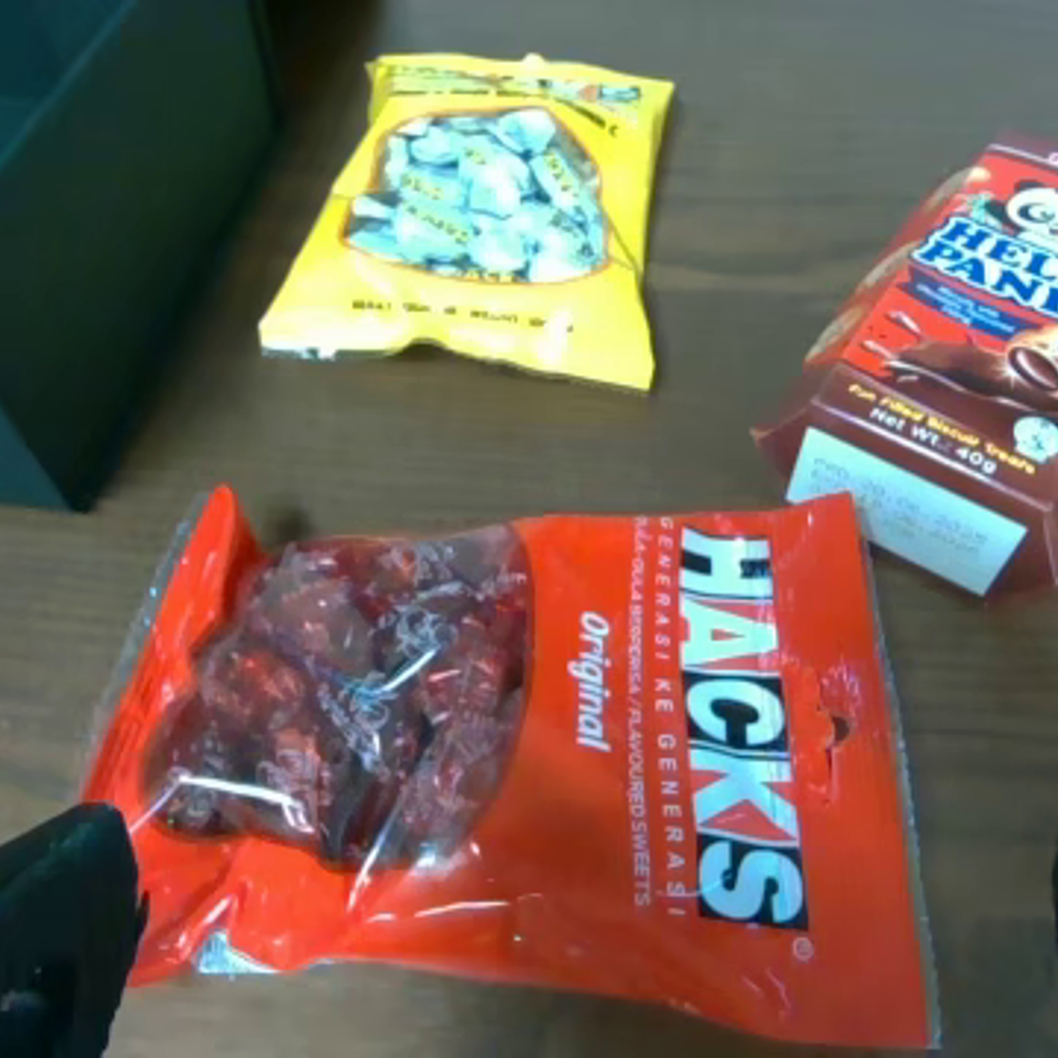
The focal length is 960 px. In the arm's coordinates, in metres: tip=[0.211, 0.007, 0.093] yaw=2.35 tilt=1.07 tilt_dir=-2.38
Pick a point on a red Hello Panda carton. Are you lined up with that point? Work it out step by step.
Red Hello Panda carton: at (988, 351)
Where the gripper would land if lowered straight down: (570, 1046)
Offset right in the image ≈ 0.100 m
Offset up in the image ≈ 0.145 m
Image right, in the arm's axes = (cos(yaw), sin(yaw)) = (cos(2.35), sin(2.35)) = (-0.703, 0.711)
Image up, in the arm's axes = (-sin(yaw), cos(yaw)) = (-0.711, -0.703)
Move = offset right · image right + offset up · image up = 0.100 · (-0.703, 0.711) + 0.145 · (-0.711, -0.703) = (-0.173, -0.031) m
Target = tip + move = (0.211, 0.007) + (-0.173, -0.031) = (0.038, -0.024) m
Distance to move = √((-0.173)² + (-0.031)²) = 0.176 m
Lined up (within 0.02 m)? 0.176 ≥ 0.02, so no
